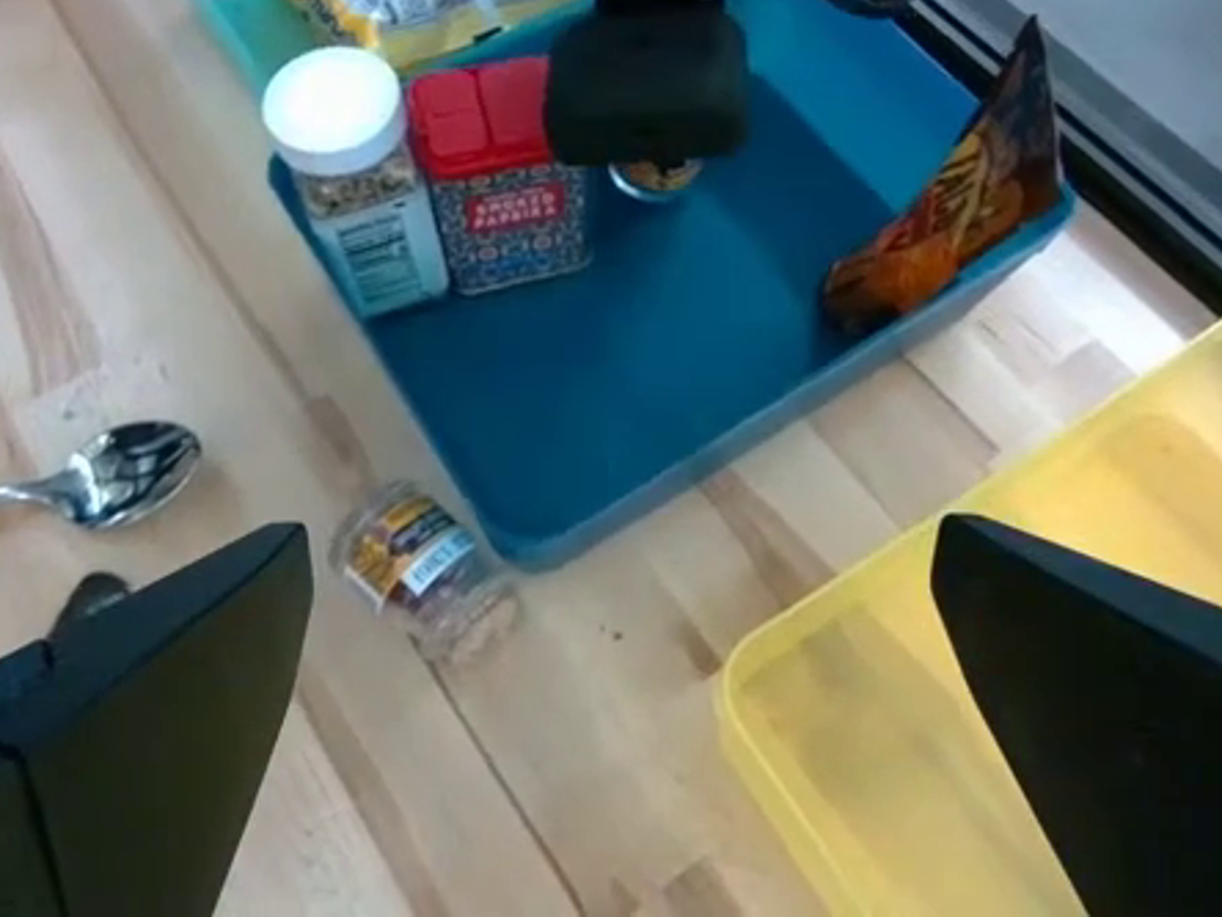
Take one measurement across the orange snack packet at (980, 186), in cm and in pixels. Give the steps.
Real size ≈ 10.6 cm
Edges: (870, 326), (1050, 100)
Apparent size = sqrt((1050 - 870)^2 + (326 - 100)^2) = 289 px
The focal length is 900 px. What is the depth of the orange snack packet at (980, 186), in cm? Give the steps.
Distance = focal length * real size / apparent size = 900 * 10.6 / 289 = 33.0 cm
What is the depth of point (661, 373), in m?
0.370
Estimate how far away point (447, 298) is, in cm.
38.3
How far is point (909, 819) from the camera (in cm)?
29.9
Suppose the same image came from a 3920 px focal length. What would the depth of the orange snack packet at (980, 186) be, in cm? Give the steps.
Distance = focal length * real size / apparent size = 3920 * 10.6 / 289 = 143.8 cm
